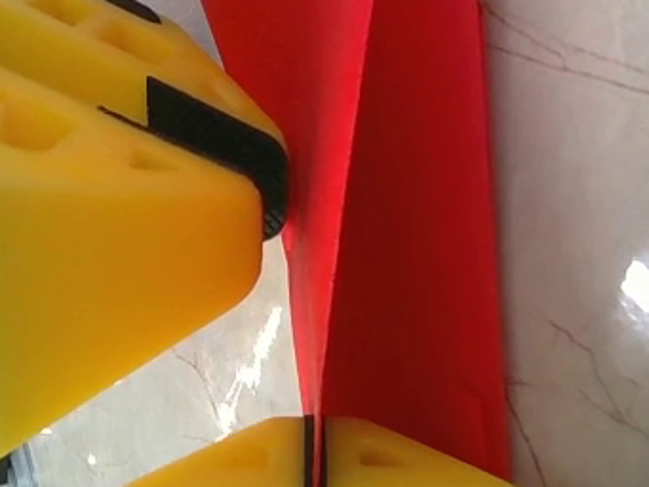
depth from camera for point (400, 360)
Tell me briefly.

Approximately 0.091 meters.

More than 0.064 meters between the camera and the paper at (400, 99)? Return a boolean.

true

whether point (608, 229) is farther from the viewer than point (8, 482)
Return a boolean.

false

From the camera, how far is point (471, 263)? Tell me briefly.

Depth: 0.082 meters.

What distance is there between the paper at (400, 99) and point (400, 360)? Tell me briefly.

approx 0.031 meters

